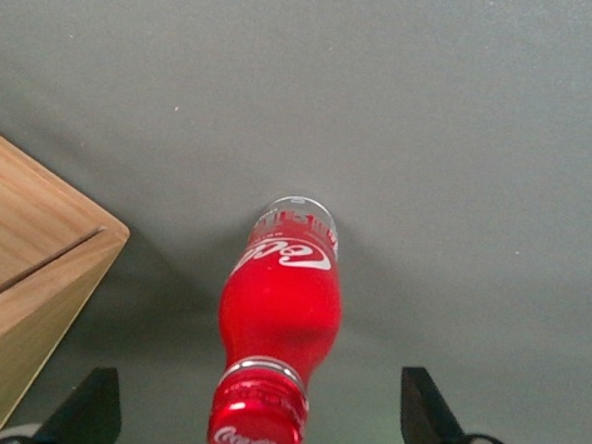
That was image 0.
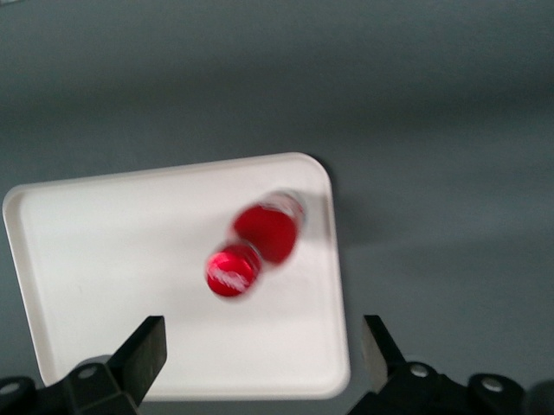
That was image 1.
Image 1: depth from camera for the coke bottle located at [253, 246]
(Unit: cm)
19 centimeters, roughly.
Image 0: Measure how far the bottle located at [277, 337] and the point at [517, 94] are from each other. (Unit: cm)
roughly 21 centimeters
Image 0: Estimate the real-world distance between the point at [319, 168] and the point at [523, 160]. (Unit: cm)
Best guess: 12 centimeters.
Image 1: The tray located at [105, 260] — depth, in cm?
38 centimeters, roughly.
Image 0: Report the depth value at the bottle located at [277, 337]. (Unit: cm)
Estimated at 17 centimeters.
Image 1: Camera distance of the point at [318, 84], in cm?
Approximately 32 centimeters.
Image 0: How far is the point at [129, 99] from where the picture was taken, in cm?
Looks like 29 centimeters.
